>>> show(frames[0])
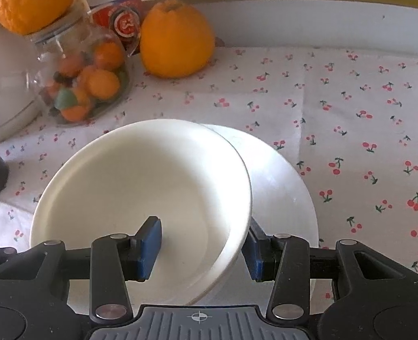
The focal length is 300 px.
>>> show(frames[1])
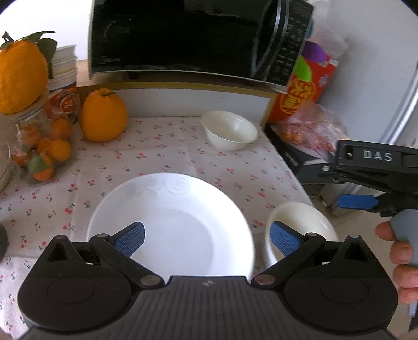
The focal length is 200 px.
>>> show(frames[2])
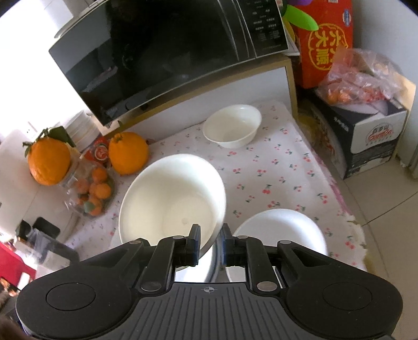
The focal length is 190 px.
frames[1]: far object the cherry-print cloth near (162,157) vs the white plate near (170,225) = the cherry-print cloth
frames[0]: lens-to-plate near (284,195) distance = 17.8 cm
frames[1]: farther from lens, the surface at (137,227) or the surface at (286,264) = the surface at (137,227)
